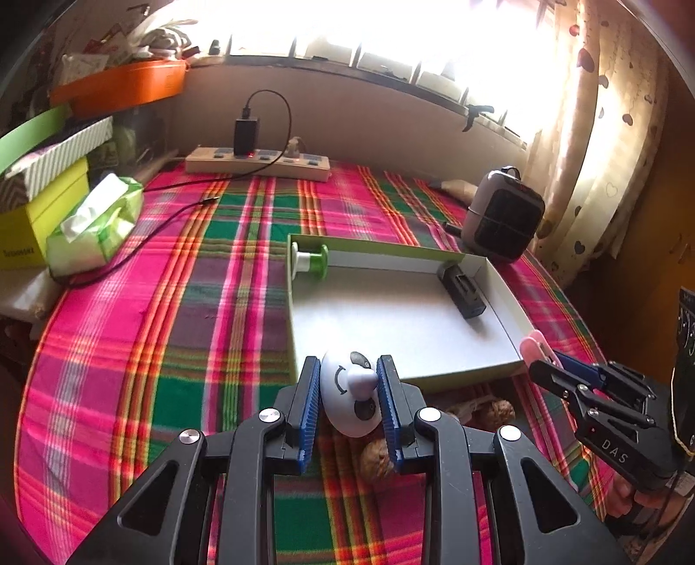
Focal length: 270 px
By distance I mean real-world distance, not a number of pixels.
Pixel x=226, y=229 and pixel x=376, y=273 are 17 cm apart.
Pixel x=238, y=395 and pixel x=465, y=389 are 18 cm apart.
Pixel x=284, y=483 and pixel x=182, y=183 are 41 cm apart.
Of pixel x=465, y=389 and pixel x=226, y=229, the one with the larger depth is pixel x=226, y=229.
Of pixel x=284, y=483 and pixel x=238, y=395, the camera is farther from pixel x=238, y=395.
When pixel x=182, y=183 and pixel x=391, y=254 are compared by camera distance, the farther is pixel x=182, y=183.
